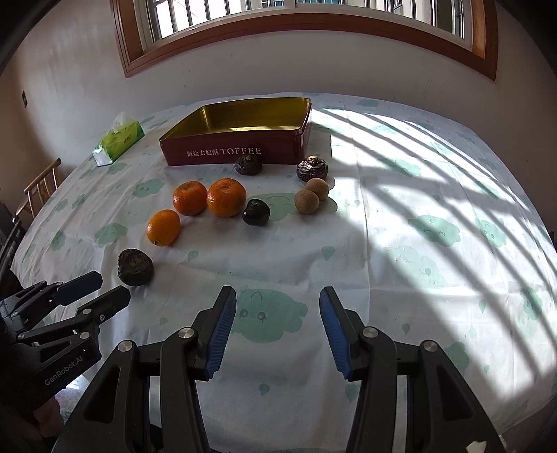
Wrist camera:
Guess how far the spot at pixel (410, 110) is from the lens.
Answer:
around 17.0 inches
What distance is the spot at pixel (406, 273) from the camera at?
Answer:
around 6.4 inches
Could you estimate how far the spot at pixel (375, 162) is from the camera?
Answer:
around 10.7 inches
